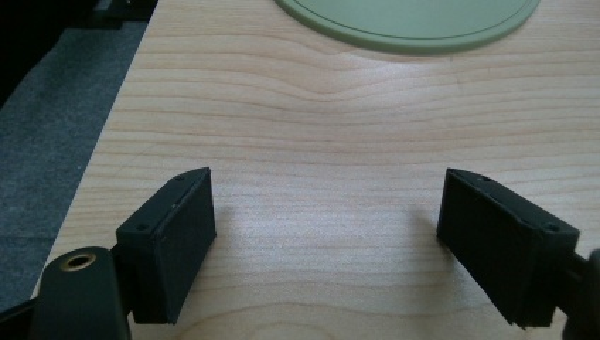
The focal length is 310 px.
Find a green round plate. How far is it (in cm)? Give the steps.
Pixel: (398, 26)
Endpoints: (309, 26), (518, 26)
Size in the image = 518 - 309 = 209 px
Physical size ≈ 10.2 cm
Distance from the camera = focal length × physical size / size in the image = 310 × 10.2 / 209 = 15.1 cm
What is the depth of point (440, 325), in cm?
9.0
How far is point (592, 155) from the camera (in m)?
0.117
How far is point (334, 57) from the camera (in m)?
0.142
